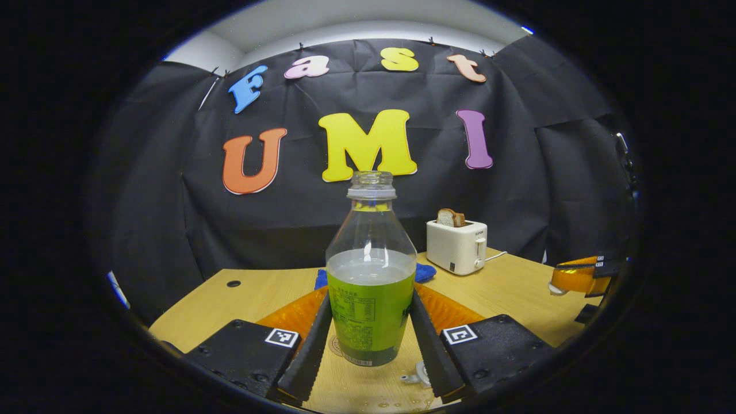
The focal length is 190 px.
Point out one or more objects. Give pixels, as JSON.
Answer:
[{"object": "uncapped clear water bottle", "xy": [371, 270]}, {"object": "small white lid", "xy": [555, 289]}]

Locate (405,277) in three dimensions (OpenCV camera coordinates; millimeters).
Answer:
(22, 46, 100)

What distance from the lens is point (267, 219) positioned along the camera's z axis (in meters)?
0.552

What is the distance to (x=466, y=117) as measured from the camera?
591 millimetres

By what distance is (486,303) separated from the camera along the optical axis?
0.280 metres

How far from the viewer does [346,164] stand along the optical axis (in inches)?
22.64

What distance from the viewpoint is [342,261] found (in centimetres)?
10.1

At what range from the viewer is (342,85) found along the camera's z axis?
1.844 ft

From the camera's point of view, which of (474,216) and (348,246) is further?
(474,216)

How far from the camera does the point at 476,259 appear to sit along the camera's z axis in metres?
0.422

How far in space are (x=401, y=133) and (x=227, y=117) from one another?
2.550ft

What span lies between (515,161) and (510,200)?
0.196 metres

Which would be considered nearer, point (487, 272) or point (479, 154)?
point (487, 272)

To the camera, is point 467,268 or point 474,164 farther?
point 474,164

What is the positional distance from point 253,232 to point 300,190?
0.807ft

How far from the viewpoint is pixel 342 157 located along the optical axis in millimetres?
570

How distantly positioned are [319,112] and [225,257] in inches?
29.40

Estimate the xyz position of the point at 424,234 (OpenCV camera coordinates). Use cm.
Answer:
(20.4, 10.2, 63.0)
